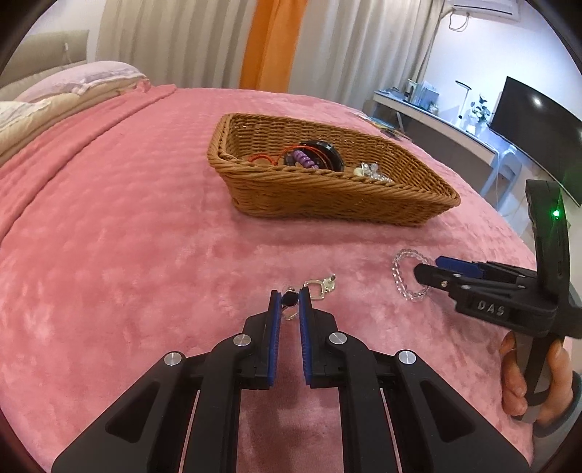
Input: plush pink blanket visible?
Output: Yes.
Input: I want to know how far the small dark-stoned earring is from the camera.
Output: Approximately 0.130 m.
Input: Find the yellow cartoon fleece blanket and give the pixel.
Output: Not found.
